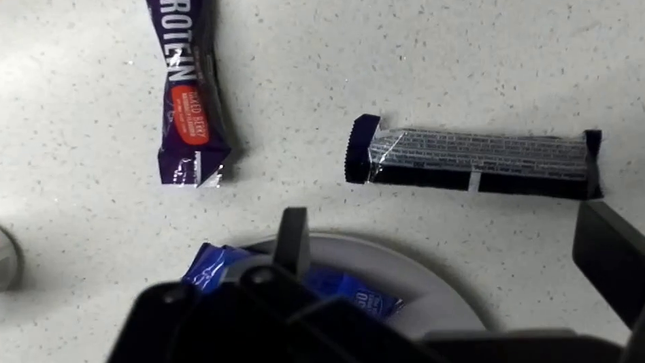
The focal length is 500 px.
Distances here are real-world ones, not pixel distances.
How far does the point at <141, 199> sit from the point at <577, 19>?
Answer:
Around 30.6 cm, point to point.
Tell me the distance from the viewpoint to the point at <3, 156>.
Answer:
Looks like 35.3 cm.
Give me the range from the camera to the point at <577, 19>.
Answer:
Somewhere near 29.1 cm.
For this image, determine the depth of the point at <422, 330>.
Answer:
The point at <422, 330> sits about 35.1 cm away.
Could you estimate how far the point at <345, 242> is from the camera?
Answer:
Roughly 32.9 cm.
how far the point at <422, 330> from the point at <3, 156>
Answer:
roughly 31.5 cm
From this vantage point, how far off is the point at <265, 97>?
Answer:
The camera is 32.4 cm from the point at <265, 97>.
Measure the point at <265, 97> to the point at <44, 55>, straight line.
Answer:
Somewhere around 14.6 cm.
